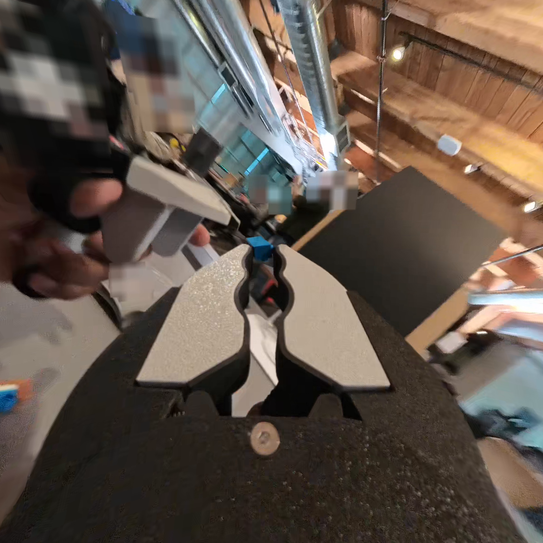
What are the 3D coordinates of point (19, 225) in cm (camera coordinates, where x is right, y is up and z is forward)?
(-14.9, 2.7, 14.3)

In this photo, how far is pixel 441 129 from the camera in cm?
304.1

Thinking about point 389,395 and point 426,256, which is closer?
point 389,395

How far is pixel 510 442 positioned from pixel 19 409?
3.74 meters

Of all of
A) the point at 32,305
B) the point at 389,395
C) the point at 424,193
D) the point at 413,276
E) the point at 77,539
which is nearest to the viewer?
the point at 77,539

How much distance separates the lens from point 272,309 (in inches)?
97.77

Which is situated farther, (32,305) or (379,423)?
(32,305)

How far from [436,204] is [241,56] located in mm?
5915

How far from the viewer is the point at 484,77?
8.269 feet

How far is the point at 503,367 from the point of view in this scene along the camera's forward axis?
513.5 cm

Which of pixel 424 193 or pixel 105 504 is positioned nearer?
pixel 105 504

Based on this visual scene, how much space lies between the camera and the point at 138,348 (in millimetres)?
71

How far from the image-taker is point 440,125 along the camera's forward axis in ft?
10.02

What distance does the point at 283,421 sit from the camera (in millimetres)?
54

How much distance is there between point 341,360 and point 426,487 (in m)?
0.03

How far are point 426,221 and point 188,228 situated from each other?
1.976 feet

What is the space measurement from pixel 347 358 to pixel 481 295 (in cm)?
612.0

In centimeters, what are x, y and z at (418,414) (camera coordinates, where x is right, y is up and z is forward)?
(3.4, -3.3, 6.1)

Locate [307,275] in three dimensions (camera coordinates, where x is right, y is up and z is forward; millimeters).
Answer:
(15, -2, 104)

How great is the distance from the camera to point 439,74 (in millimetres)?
2840

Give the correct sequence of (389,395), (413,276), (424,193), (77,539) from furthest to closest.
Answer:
(424,193), (413,276), (389,395), (77,539)

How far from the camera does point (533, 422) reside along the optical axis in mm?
4727

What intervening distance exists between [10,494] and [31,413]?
4.7cm
